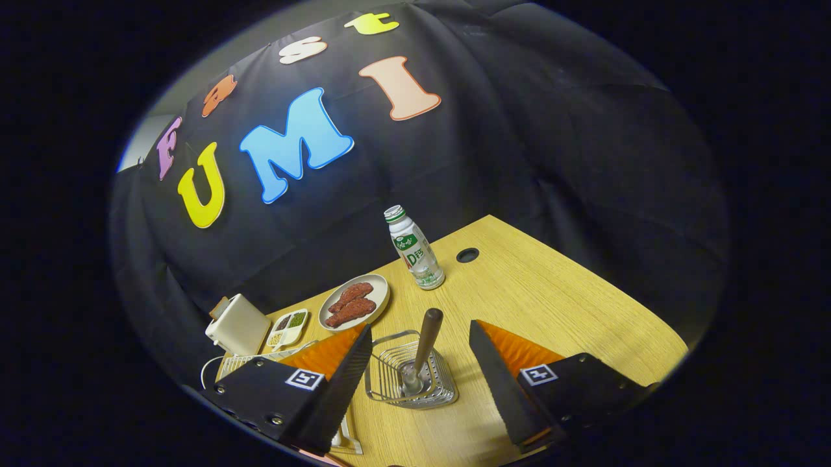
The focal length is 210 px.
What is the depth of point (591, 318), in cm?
19.9
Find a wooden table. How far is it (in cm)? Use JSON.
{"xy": [552, 312], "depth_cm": 25.0}
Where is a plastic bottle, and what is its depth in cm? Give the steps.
Position in the image: (415, 249)
Endpoints: (399, 255), (426, 239)
Apparent size = sqrt((426 - 399)^2 + (255 - 239)^2) = 31 px
Actual size: about 6.3 cm
Depth = focal length * actual size / apparent size = 210 * 6.3 / 31 = 42.7 cm
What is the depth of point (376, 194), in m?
0.581
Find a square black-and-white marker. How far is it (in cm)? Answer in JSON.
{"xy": [305, 379], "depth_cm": 5.9}
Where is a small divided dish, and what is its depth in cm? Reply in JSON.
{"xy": [288, 325], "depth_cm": 48.4}
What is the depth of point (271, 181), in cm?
50.5
